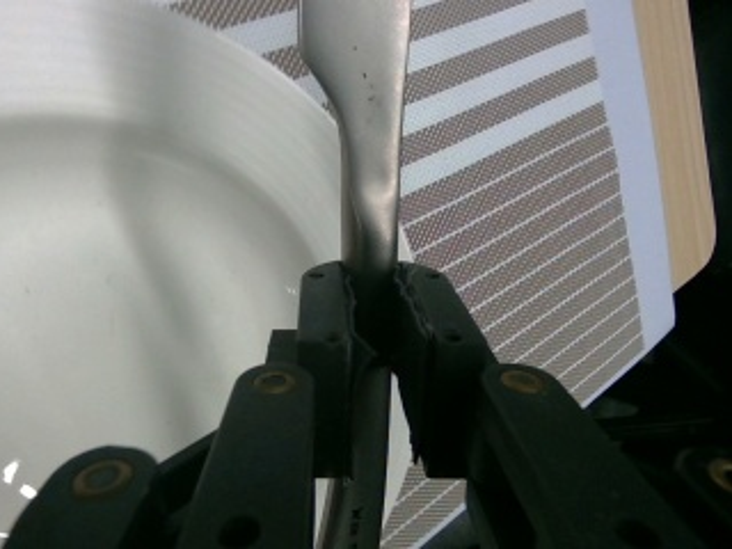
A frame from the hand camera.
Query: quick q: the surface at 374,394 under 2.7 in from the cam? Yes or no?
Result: No.
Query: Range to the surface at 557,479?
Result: Looks like 53 mm.
